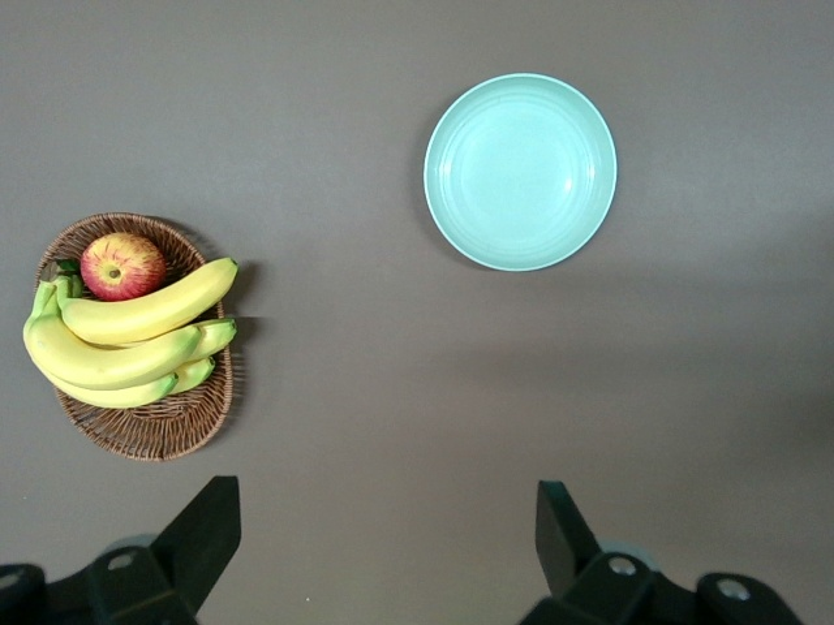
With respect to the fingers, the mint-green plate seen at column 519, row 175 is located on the right.
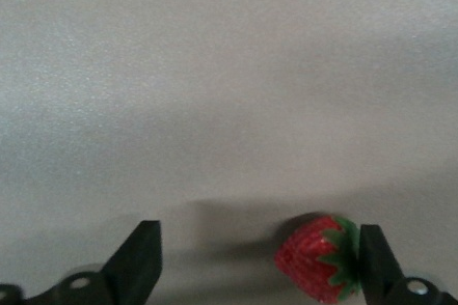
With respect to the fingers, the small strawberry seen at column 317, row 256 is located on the right.
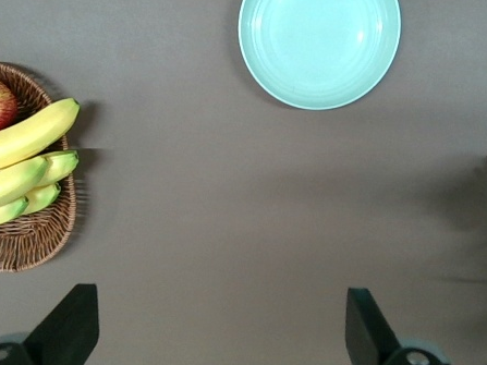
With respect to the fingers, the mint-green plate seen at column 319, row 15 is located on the right.
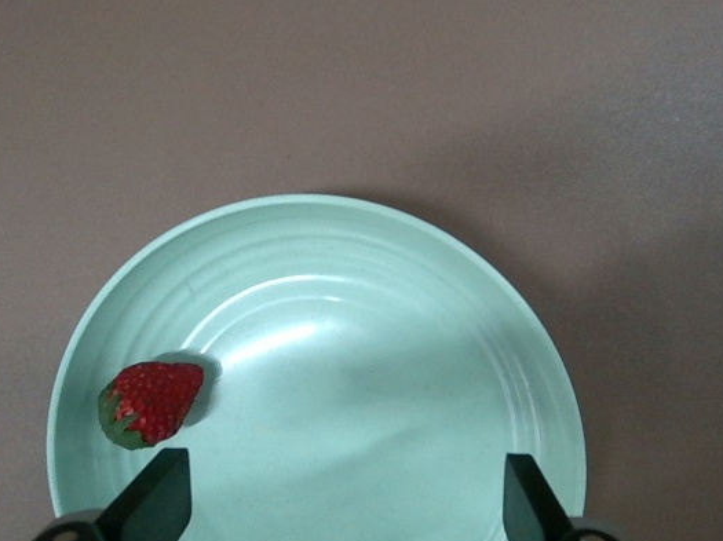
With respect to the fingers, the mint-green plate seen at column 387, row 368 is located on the right.
